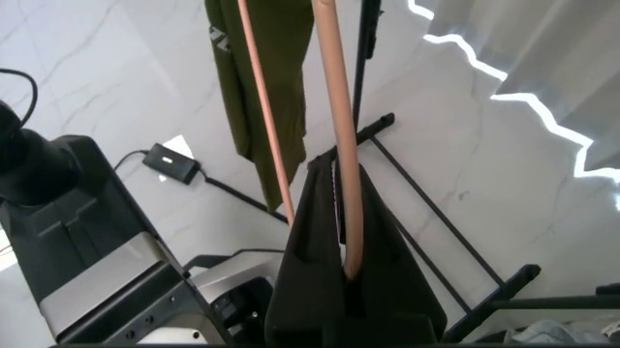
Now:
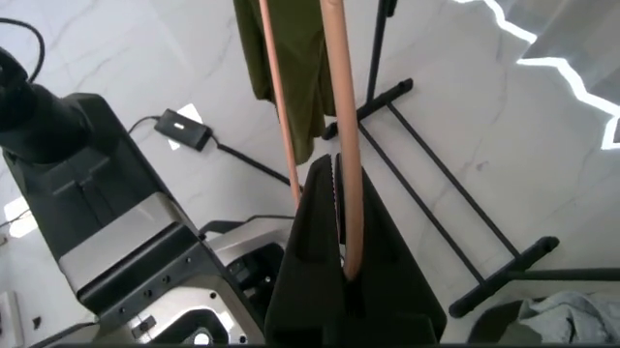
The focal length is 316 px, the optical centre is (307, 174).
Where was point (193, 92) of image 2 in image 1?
[182, 126]
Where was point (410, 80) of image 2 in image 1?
[391, 115]
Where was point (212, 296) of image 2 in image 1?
[195, 335]
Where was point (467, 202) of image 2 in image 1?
[450, 232]
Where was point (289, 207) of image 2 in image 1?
[276, 239]
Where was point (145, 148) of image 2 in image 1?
[132, 183]
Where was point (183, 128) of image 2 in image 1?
[171, 162]
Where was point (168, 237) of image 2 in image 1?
[152, 276]
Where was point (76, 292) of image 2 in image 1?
[55, 335]
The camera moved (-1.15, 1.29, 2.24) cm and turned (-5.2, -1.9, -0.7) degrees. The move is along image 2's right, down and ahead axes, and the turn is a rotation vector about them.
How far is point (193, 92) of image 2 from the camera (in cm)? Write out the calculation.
In image 1: (182, 126)
Lens distortion: small
With the camera's turn undone = (182, 126) rotated by (5.2, 1.9, 0.7) degrees = (193, 95)
Disparity in y = 95 − 92 = 3 px, too small to triangulate
Depth by eye ≈ 128.0 cm
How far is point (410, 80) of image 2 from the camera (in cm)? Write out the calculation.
In image 1: (391, 115)
Lens distortion: small
With the camera's turn undone = (391, 115) rotated by (5.2, 1.9, 0.7) degrees = (405, 85)
Disparity in x = 405 − 410 = -5 px, too small to triangulate
Depth by eye ≈ 119.3 cm
